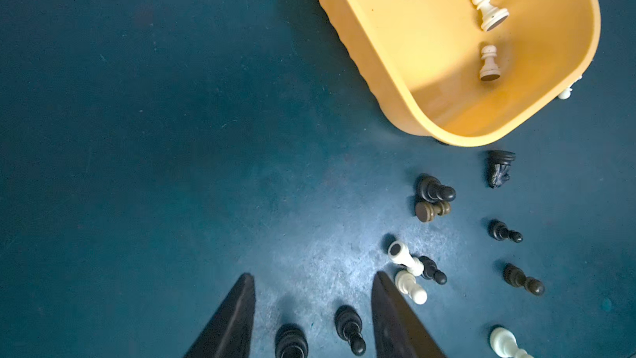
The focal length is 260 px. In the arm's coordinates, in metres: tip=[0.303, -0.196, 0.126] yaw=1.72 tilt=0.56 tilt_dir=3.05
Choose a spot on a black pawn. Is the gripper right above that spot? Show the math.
Black pawn: pixel (431, 274)
Spot straight below the gripper: (290, 224)
Gap right in the picture ≈ 0.112 m
Gap up in the picture ≈ -0.039 m
Picture right, in the arm's axes = (cos(yaw), sin(yaw)) = (cos(1.72), sin(1.72)) = (-0.149, 0.989)
Picture up, in the arm's axes = (-sin(yaw), cos(yaw)) = (-0.989, -0.149)
Move = gap right × picture right + gap up × picture up = 0.112 × (-0.149, 0.989) + (-0.039) × (-0.989, -0.149) = (0.022, 0.117) m
New position = tip + move = (0.303, -0.196) + (0.022, 0.117) = (0.325, -0.079) m
Distance to move = √(0.022² + 0.117²) = 0.119 m
Lined up (within 0.02 m)? 0.119 ≥ 0.02, so no
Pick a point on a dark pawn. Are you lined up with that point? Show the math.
Dark pawn: pixel (348, 321)
Spot straight below the gripper: (290, 224)
Gap right in the picture ≈ 0.044 m
Gap up in the picture ≈ -0.069 m
Picture right, in the arm's axes = (cos(yaw), sin(yaw)) = (cos(1.72), sin(1.72)) = (-0.149, 0.989)
Picture up, in the arm's axes = (-sin(yaw), cos(yaw)) = (-0.989, -0.149)
Move = gap right × picture right + gap up × picture up = 0.044 × (-0.149, 0.989) + (-0.069) × (-0.989, -0.149) = (0.062, 0.054) m
New position = tip + move = (0.303, -0.196) + (0.062, 0.054) = (0.365, -0.142) m
Distance to move = √(0.062² + 0.054²) = 0.082 m
Lined up (within 0.02 m)? 0.082 ≥ 0.02, so no
